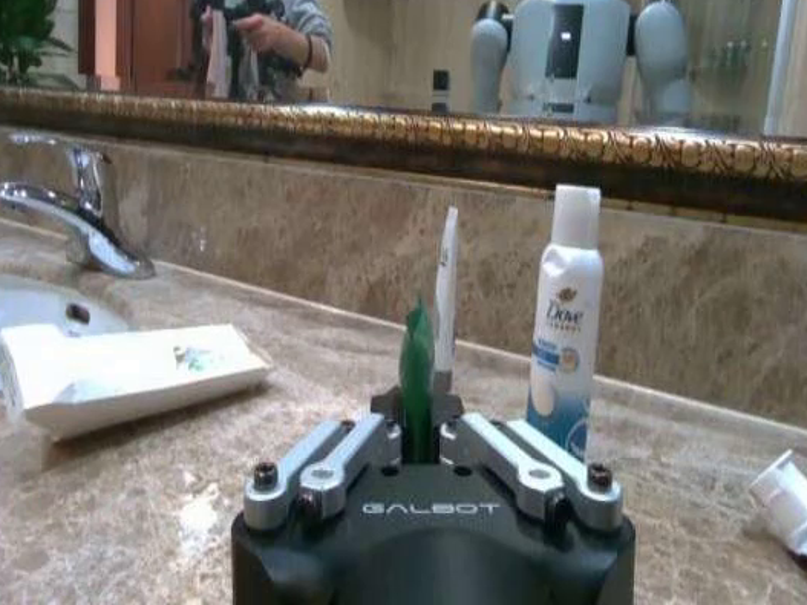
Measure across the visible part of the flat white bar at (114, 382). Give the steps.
True size ≈ 16.2 cm
Edge pixels: (2, 382), (262, 382)
Apparent size = 262 − 2 = 260 px
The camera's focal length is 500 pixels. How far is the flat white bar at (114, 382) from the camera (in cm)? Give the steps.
Distance = focal length × true size / apparent size = 500 × 16.2 / 260 = 31.2 cm
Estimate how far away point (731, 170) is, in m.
0.414
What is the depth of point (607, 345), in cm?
47.1
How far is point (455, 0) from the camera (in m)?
2.995
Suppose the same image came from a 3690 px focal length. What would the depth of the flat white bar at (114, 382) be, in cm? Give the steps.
Distance = focal length × true size / apparent size = 3690 × 16.2 / 260 = 229.9 cm
